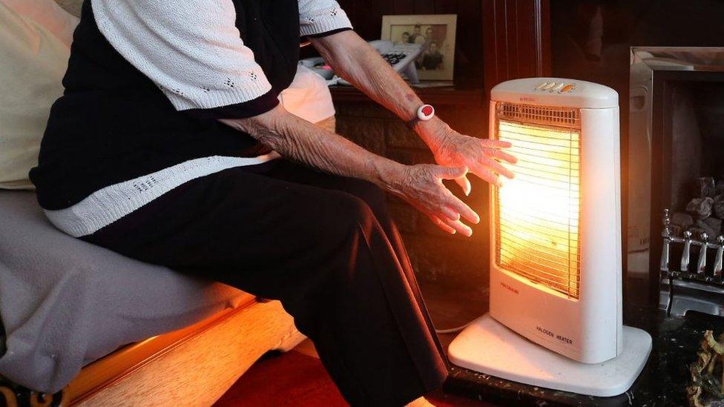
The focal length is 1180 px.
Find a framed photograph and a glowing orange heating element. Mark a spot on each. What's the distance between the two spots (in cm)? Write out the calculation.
Framed photograph: pixel (429, 40), depth ~ 267.6 cm
Glowing orange heating element: pixel (541, 201), depth ~ 204.5 cm
Gap across the image ~ 40.1 cm
Depth gap = 267.6 - 204.5 = 63.1 cm
Straight-line distance = sqrt(gap across the image**2 + depth gap**2) = sqrt(40.1**2 + 63.1**2) = 74.8 cm
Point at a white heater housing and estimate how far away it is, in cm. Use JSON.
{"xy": [556, 236], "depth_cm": 204.6}
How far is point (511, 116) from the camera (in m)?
2.058
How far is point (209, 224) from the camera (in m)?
1.822
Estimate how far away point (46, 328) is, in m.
1.783
